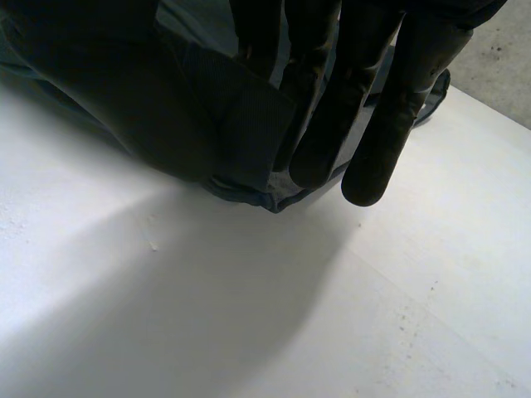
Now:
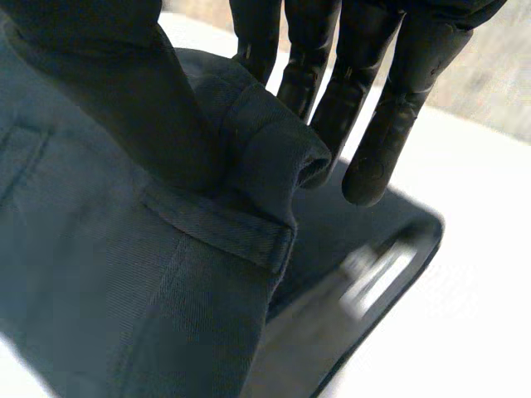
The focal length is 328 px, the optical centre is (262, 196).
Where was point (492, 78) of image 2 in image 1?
[509, 52]
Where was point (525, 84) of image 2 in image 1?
out of view
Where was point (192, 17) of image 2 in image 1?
out of view
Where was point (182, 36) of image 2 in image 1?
out of view
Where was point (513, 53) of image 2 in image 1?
out of view
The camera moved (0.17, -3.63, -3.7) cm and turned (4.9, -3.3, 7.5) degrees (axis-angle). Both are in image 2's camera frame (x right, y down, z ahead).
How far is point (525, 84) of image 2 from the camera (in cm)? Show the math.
In image 1: out of view, so can't triangulate
Estimated depth ≈ 52.8 cm
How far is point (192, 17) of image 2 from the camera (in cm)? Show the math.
In image 1: out of view, so can't triangulate
Estimated depth ≈ 83.9 cm
